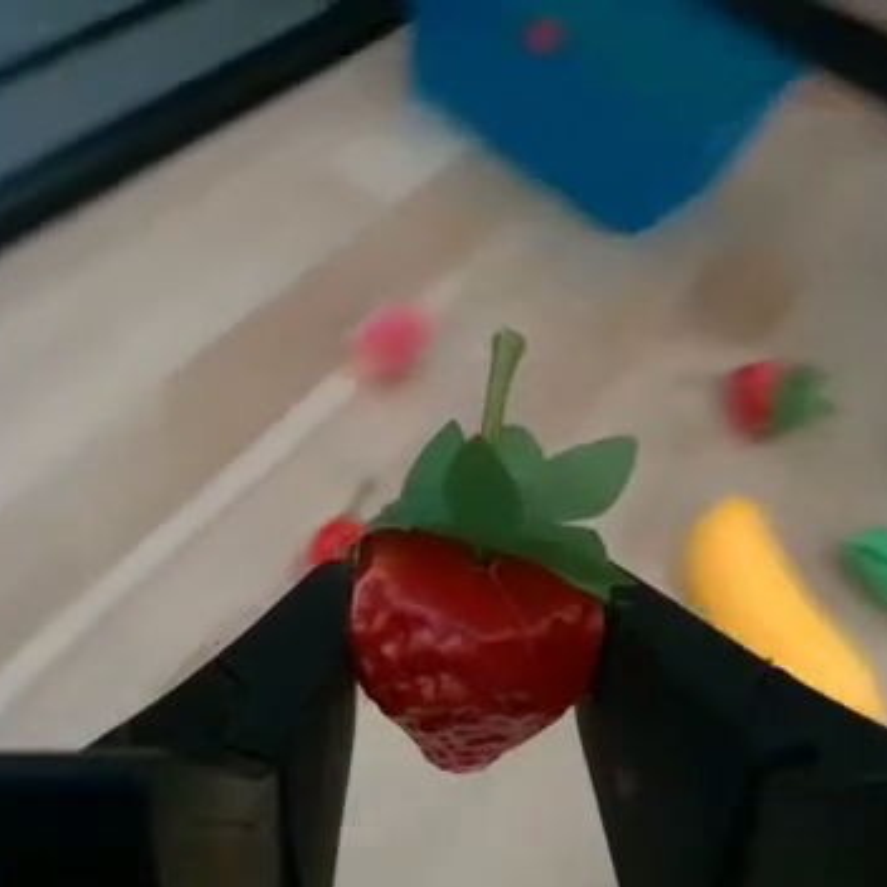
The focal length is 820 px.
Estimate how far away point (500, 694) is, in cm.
8.6
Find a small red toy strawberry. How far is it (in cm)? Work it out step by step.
Pixel: (774, 399)
Endpoints: (764, 361), (786, 428)
Span in the image = √((786 - 764)² + (428 - 361)²) = 71 px
Physical span ≈ 3.0 cm
Distance = focal length × physical span / span in the image = 820 × 3.0 / 71 = 34.6 cm
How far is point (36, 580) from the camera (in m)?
0.270
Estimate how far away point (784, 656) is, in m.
0.272
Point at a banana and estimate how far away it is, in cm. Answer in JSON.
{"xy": [759, 606], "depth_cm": 27.9}
